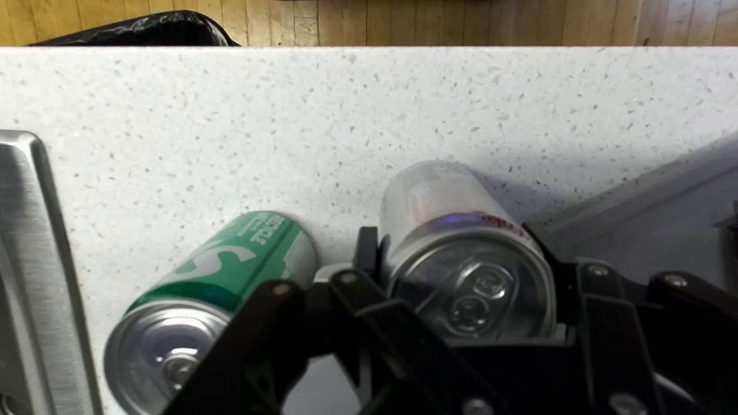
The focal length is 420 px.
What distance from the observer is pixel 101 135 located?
22.5 centimetres

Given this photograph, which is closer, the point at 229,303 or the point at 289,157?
the point at 229,303

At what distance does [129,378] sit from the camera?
14.1 cm

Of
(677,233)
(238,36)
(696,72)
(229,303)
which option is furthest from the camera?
(238,36)

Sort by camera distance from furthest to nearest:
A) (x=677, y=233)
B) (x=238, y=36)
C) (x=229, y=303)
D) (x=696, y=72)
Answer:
(x=238, y=36), (x=677, y=233), (x=696, y=72), (x=229, y=303)

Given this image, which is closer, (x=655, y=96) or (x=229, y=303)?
(x=229, y=303)

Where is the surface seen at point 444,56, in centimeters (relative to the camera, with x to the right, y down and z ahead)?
(3.5, -7.3, 20.9)

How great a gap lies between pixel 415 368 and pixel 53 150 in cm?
24.2

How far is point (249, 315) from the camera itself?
0.345ft

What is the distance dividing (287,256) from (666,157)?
19.9cm

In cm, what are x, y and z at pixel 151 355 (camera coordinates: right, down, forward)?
(-7.3, 5.0, 13.9)

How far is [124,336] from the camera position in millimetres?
139

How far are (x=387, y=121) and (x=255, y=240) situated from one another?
0.293ft

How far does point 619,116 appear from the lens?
0.214m

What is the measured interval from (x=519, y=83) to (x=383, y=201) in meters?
0.090

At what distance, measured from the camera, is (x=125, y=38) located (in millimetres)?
544

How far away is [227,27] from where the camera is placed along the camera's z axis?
1021 mm

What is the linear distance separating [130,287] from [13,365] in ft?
0.334

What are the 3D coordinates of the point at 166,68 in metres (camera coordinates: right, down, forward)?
(-0.105, -0.068, 0.215)

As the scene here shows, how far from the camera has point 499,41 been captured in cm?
100.5

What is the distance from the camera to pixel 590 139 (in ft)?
0.712

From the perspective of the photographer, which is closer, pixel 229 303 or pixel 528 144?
pixel 229 303

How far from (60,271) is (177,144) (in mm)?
107
